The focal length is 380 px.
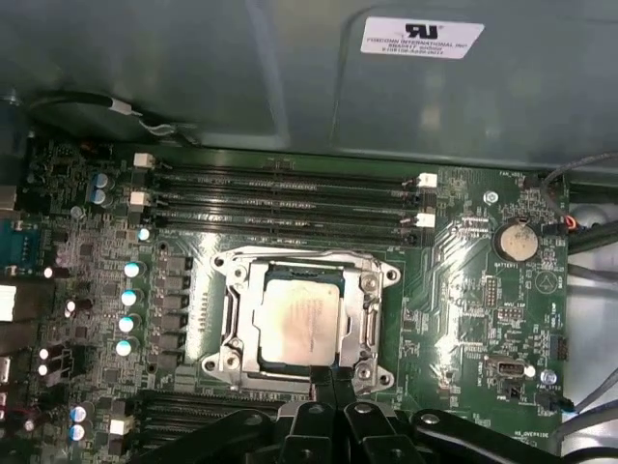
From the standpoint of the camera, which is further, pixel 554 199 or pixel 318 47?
pixel 554 199

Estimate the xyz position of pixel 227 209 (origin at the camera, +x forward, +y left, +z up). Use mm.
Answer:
(210, 43, 15)

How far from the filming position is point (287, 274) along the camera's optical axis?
20.6 centimetres

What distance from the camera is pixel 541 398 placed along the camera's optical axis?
202mm

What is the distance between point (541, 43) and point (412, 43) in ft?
0.108

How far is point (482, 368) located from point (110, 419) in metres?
0.201

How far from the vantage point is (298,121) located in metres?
0.172

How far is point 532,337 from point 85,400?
0.800ft

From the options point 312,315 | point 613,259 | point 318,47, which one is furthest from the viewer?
point 613,259

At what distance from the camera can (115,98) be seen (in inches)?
6.53

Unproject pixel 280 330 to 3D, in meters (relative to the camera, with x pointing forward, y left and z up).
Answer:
(0.199, 0.014, -0.049)

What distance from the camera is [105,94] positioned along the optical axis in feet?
0.533

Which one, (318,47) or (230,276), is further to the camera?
(230,276)

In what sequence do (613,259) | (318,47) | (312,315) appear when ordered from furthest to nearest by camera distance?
(613,259) → (312,315) → (318,47)

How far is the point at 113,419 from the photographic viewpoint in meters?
0.186

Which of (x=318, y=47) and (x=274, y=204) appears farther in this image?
(x=274, y=204)

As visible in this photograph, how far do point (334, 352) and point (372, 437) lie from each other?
10.4cm

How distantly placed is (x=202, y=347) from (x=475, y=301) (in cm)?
15.0

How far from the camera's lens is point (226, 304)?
7.97 inches

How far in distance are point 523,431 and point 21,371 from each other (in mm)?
268

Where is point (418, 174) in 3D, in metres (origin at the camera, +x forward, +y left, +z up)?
(0.209, -0.061, 0.034)

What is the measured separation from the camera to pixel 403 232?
0.206 meters

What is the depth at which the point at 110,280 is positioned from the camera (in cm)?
20.9
